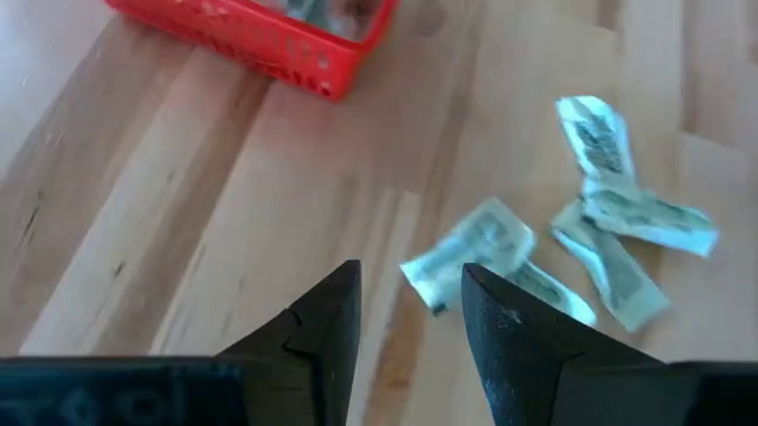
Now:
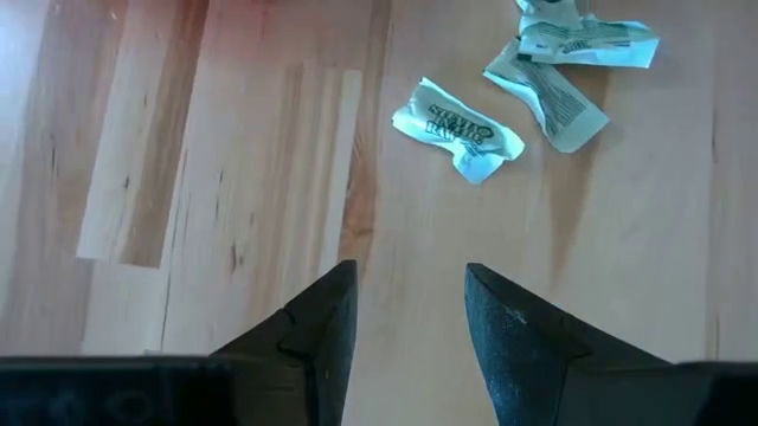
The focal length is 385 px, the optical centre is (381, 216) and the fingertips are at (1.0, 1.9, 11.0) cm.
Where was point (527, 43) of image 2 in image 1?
[593, 207]
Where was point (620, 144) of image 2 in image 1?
[675, 325]
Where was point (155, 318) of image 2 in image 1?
out of view
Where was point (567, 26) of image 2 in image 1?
[630, 199]
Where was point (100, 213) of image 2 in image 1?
[71, 301]
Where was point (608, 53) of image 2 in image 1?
[670, 235]
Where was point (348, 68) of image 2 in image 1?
[407, 190]
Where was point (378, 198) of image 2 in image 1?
[421, 347]
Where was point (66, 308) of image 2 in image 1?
out of view
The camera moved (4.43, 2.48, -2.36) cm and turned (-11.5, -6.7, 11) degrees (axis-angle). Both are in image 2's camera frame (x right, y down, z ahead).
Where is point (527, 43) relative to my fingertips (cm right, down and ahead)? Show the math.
In image 1: (593, 207)
Lens distortion: small
Without the rotation = (593, 207) rotated by (11.5, 6.7, -11) degrees = (651, 74)
Parallax in x = 651 − 527 = 124 px
Pixels from centre = 651 − 381 = 270 px
Depth = (focal length × move right − pixels from centre × move ahead) / parallax = (385 × 4.43 − 270 × (-2.36)) / 124 = (1705.55 − (-637.2)) / 124 = 2342.75 / 124 = 18.9 cm
Right of the camera = (x − centre x) × depth / focal length = (527 − 381) × 18.9 / 385 = 7.2 cm
Down from the camera = (y − centre y) × depth / focal length = (43 − 216) × 18.9 / 385 = -8.5 cm
Offset = (right, down, depth) − fingertips = (7.2, -8.5, 18.9) − (1.0, 1.9, 11.0) = (6.2, -10.4, 7.9) cm
Between the fingers? no
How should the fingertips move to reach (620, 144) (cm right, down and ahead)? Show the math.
In image 1: (675, 325)
Lens distortion: small
Without the rotation = (675, 325) rotated by (11.5, 6.7, -11) degrees = (755, 186)
Parallax in x = 755 − 620 = 135 px
Pixels from centre = 755 − 381 = 374 px
Depth = (focal length × move right − pixels from centre × move ahead) / parallax = (385 × 4.43 − 374 × (-2.36)) / 135 = (1705.55 − (-882.64)) / 135 = 2588.19 / 135 = 19.2 cm
Right of the camera = (x − centre x) × depth / focal length = (620 − 381) × 19.2 / 385 = 11.9 cm
Down from the camera = (y − centre y) × depth / focal length = (144 − 216) × 19.2 / 385 = -3.6 cm
Offset = (right, down, depth) − fingertips = (11.9, -3.6, 19.2) − (1.0, 1.9, 11.0) = (10.9, -5.5, 8.2) cm
Between the fingers? no
